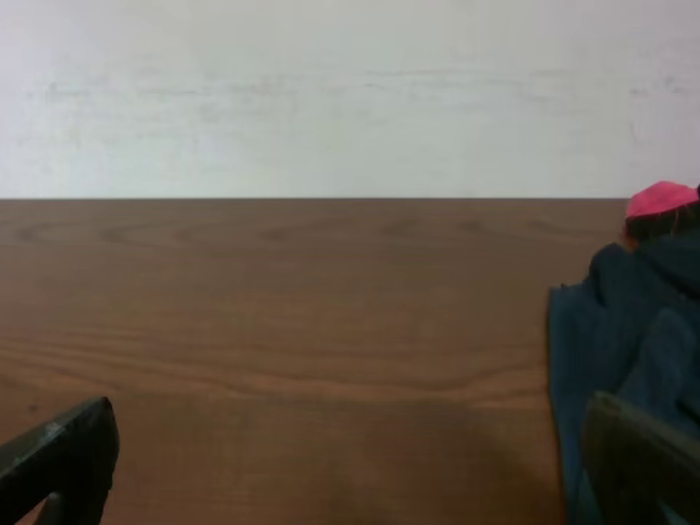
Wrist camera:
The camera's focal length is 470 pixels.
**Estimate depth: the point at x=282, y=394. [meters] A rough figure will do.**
Roughly 0.33 m

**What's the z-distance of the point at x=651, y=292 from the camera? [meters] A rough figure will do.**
Roughly 0.38 m

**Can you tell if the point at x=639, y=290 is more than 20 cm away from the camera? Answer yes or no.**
Yes

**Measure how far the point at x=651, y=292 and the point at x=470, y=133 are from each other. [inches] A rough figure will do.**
Roughly 11 in

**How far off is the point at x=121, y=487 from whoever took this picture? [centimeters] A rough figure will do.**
Roughly 27 cm

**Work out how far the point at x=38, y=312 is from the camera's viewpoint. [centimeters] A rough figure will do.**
Roughly 42 cm

